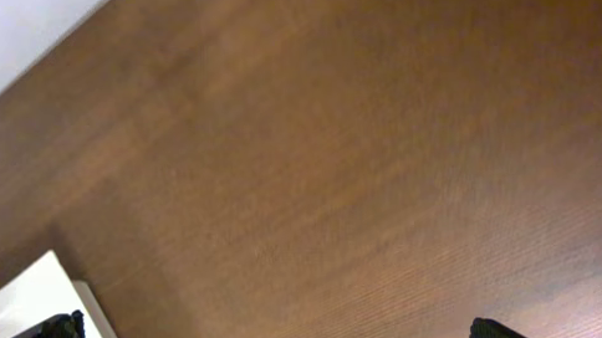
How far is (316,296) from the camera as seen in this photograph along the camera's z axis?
0.330 metres

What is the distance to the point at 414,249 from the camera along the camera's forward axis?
1.038 feet

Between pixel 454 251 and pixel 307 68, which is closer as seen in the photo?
pixel 454 251

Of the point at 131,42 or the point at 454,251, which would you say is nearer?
the point at 454,251

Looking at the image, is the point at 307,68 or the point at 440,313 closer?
the point at 440,313

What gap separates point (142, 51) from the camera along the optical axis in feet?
1.230

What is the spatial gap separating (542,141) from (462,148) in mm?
54

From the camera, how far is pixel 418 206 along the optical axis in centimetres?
31.7

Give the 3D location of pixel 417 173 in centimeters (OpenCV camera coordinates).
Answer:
(8.9, 0.4, 31.9)

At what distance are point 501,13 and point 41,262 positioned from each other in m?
0.420

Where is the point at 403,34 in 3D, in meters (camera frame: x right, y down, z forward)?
(0.079, -0.105, 0.326)

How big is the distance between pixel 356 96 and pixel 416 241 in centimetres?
12.4

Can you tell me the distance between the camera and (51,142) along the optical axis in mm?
392

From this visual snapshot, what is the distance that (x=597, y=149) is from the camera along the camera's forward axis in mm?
295

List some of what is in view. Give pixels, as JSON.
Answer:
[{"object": "container", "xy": [19, 324]}]

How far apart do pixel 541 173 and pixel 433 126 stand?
0.082m

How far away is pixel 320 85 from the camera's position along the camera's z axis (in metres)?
0.338

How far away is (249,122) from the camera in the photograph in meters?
0.349
